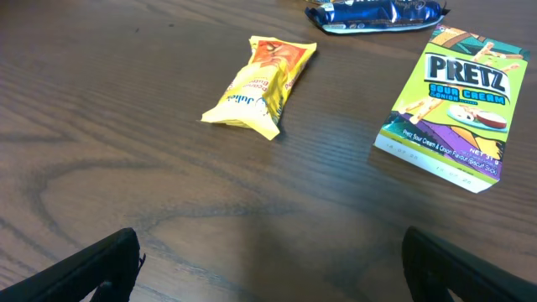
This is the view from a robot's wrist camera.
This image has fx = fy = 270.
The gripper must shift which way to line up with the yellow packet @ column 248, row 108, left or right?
Left
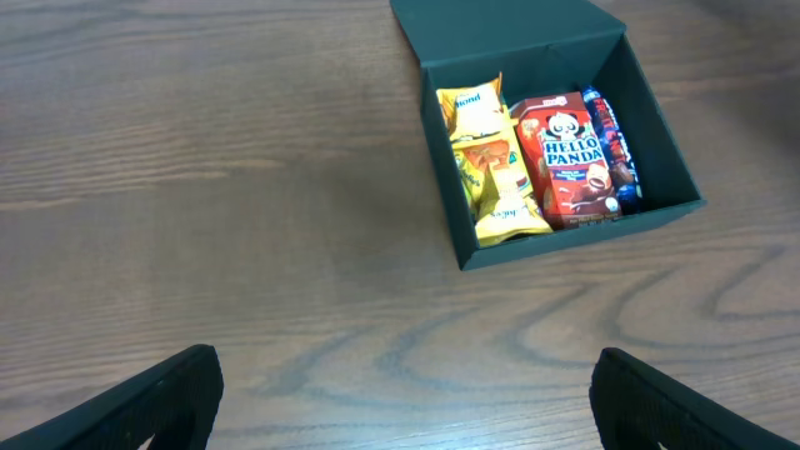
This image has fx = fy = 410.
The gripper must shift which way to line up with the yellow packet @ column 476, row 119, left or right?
Right
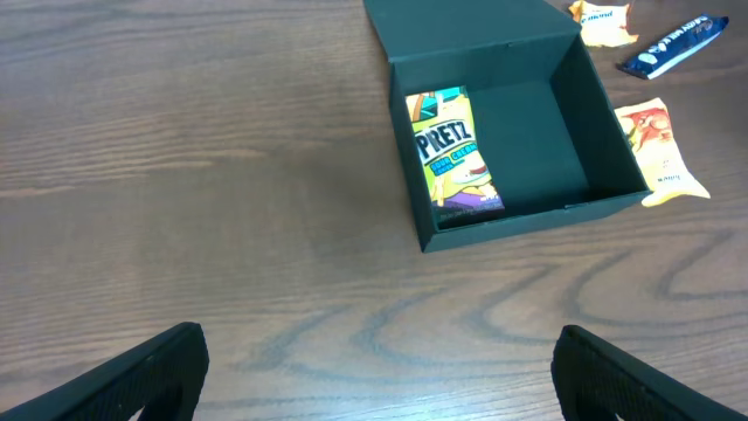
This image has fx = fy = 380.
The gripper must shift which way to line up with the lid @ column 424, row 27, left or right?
Right
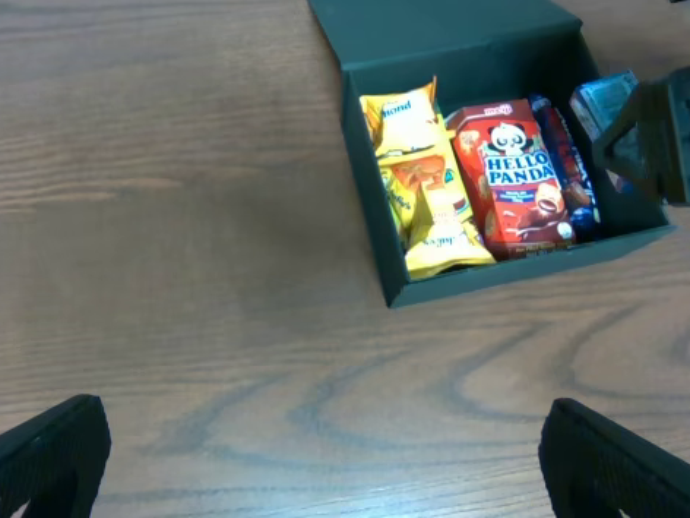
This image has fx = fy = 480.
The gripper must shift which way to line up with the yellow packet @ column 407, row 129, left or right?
Right
